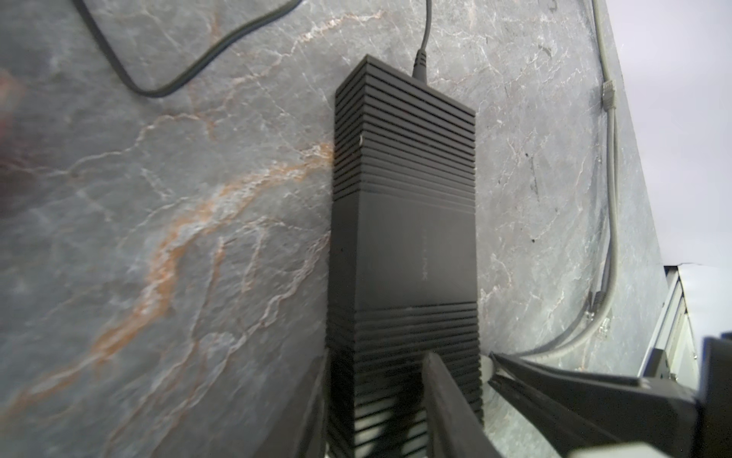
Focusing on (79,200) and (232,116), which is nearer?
(79,200)

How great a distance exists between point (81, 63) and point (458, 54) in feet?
0.61

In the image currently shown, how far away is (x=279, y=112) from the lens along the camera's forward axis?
0.11 metres

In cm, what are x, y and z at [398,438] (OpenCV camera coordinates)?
(0.9, 6.7, 8.6)

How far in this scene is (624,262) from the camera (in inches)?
12.46

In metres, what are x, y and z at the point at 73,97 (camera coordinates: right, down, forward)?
(-0.086, -0.035, 0.074)

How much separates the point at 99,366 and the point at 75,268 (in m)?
0.03

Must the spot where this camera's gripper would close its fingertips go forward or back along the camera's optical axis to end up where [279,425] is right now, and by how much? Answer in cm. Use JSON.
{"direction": "back", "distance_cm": 3.3}

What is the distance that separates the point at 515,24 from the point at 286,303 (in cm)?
27.8

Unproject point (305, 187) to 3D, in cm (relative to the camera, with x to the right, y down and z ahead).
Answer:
(-2.7, -1.5, 10.8)

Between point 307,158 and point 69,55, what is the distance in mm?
73

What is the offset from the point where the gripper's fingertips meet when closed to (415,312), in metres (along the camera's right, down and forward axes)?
(0.018, -0.020, 0.003)

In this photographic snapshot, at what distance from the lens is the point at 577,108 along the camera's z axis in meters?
0.28

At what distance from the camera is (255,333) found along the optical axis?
93mm

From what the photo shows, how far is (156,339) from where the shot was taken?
7.9cm

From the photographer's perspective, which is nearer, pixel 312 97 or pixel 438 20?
pixel 312 97

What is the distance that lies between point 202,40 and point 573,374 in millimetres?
211

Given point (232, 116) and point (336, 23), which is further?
point (336, 23)

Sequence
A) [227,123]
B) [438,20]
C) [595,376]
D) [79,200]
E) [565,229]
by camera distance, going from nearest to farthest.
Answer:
[79,200]
[227,123]
[595,376]
[438,20]
[565,229]

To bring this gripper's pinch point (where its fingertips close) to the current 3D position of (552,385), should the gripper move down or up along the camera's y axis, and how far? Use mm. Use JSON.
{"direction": "down", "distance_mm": 19}

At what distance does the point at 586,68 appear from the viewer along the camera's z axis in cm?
31.0

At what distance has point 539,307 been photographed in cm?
19.7

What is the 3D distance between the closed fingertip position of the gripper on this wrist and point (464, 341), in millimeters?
44

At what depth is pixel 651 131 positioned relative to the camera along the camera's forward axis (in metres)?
0.41

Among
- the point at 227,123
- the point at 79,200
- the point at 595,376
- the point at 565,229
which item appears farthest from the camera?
the point at 565,229

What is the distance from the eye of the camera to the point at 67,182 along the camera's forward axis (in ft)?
0.24

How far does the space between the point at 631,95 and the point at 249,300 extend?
23.32 inches
